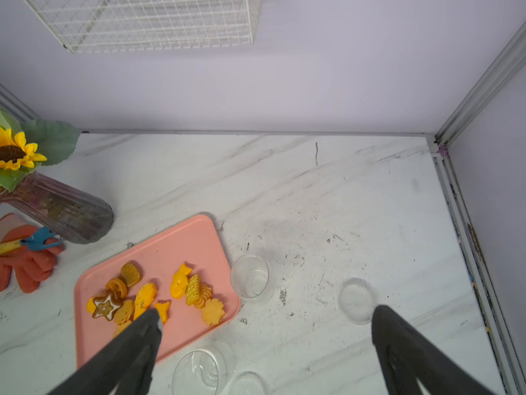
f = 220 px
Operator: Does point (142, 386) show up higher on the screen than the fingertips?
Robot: no
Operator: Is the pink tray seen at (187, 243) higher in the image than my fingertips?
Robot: yes
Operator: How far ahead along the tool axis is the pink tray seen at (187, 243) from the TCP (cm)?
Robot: about 32.9 cm
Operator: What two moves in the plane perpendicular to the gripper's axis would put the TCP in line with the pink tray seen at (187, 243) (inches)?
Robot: left 6.8 in; down 8.9 in
